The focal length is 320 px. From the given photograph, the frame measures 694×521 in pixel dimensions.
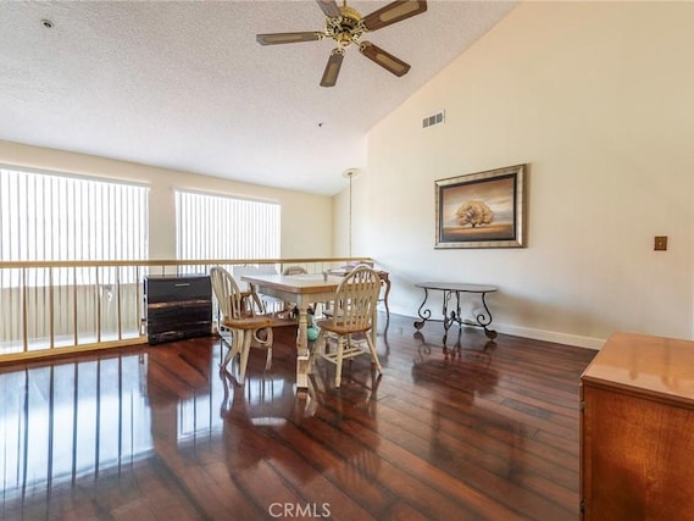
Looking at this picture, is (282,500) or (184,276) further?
(184,276)

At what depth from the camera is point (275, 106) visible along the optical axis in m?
4.53

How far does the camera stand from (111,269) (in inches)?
208

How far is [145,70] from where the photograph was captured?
3.56 metres

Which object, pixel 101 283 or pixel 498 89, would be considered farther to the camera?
pixel 101 283

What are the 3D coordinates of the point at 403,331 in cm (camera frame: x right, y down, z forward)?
(75, 93, 422)

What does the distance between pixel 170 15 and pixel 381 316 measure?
14.6 ft

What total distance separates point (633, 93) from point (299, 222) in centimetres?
621

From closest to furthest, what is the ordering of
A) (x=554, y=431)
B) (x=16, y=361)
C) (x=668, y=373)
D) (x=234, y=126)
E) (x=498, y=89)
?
1. (x=668, y=373)
2. (x=554, y=431)
3. (x=16, y=361)
4. (x=498, y=89)
5. (x=234, y=126)

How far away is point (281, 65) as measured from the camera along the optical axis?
386 cm

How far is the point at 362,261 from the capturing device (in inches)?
216

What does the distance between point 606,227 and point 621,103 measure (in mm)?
1241

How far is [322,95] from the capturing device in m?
4.49

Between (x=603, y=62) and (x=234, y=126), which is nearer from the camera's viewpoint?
(x=603, y=62)

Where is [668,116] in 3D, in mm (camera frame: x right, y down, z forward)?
(2998, -1337, 2859)

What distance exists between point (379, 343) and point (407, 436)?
1.88 metres

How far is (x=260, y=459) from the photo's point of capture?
162 centimetres

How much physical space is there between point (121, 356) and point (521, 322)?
4.42m

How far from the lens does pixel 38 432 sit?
76.0 inches

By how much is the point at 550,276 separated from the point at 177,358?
13.5ft

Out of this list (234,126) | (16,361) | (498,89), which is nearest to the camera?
(16,361)

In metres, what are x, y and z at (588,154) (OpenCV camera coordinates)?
(2.58, -1.13, 3.32)

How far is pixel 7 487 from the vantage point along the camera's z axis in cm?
147
